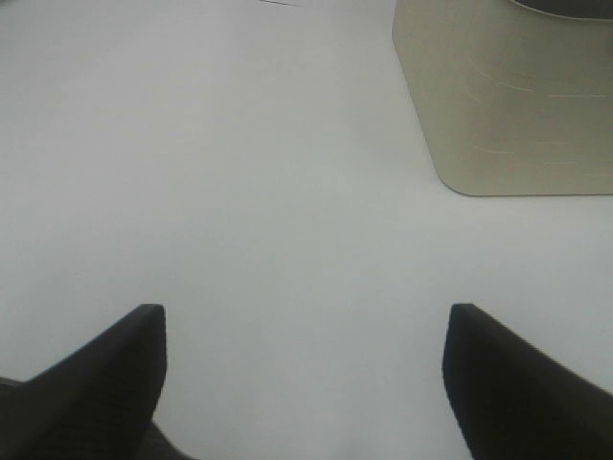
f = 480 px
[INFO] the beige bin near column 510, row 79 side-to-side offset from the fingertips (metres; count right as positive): +0.157
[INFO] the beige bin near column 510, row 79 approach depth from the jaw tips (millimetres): 268
